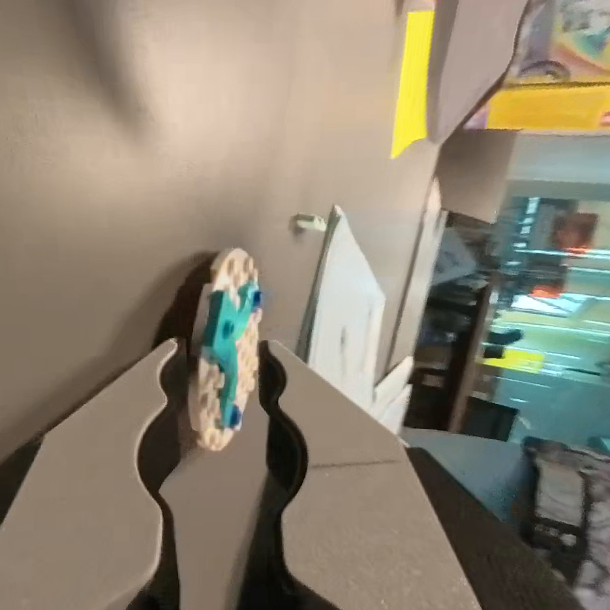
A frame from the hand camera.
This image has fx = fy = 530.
Q: In the actual world, pixel 9,168 is how far from pixel 262,152?
[A] 10.6 centimeters
[B] 15.4 centimeters
A: A
Q: What's the distance to pixel 66,539 from the camera position?
[A] 6.8 centimeters
[B] 12.6 centimeters
A: A
Q: Quick one: depth of pixel 72,360?
[A] 10.9 centimeters
[B] 23.5 centimeters
[C] 5.1 centimeters
A: A
